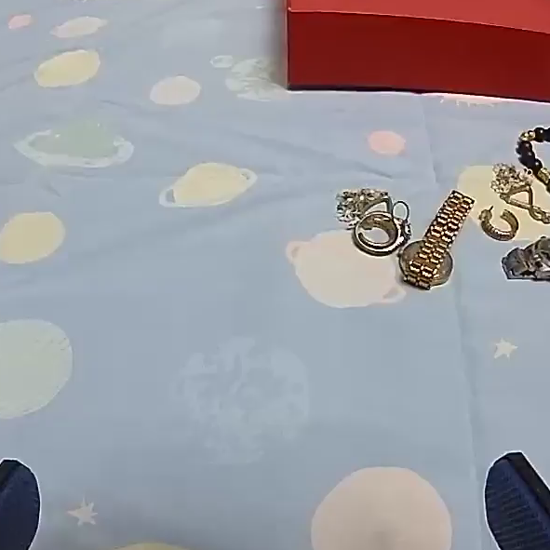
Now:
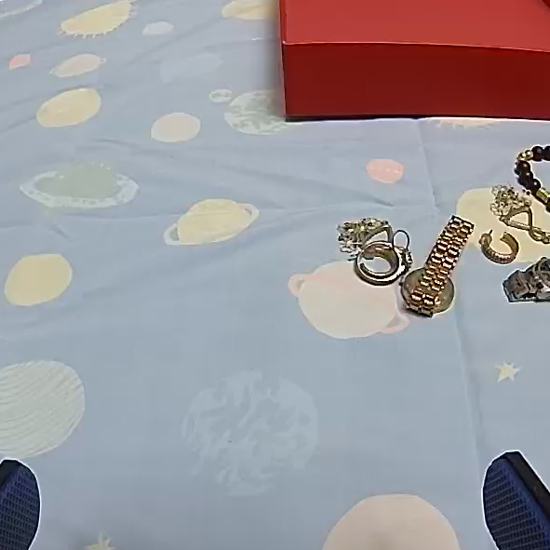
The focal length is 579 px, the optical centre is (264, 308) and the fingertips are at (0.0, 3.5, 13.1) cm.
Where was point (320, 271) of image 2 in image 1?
[317, 238]
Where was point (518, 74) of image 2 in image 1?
[524, 56]
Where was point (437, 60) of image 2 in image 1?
[443, 36]
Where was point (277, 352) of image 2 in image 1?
[271, 319]
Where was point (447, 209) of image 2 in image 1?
[447, 184]
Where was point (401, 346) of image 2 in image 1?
[397, 317]
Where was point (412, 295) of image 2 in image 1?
[410, 266]
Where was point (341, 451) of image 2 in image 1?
[333, 422]
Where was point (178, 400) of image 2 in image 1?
[167, 365]
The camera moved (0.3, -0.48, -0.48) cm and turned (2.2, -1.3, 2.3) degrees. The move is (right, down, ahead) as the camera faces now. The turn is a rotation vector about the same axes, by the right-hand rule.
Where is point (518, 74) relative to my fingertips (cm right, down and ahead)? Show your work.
Match in image 1: (524, 56)
Lens distortion: too large to triangulate
Depth by eye ≈ 28.6 cm
Right of the camera ≈ 14.4 cm
Down from the camera ≈ -13.2 cm
From the fingertips = (right, down, depth) − fingertips = (14.4, -13.2, 28.6) − (0.0, 3.5, 13.1) = (14.4, -16.7, 15.5) cm
Is that point where the fingertips would close? no
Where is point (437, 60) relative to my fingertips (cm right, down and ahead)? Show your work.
Match in image 1: (443, 36)
Lens distortion: too large to triangulate
Depth by eye ≈ 28.3 cm
Right of the camera ≈ 9.4 cm
Down from the camera ≈ -13.5 cm
From the fingertips = (right, down, depth) − fingertips = (9.4, -13.5, 28.3) − (0.0, 3.5, 13.1) = (9.4, -17.0, 15.2) cm
Is that point where the fingertips would close? no
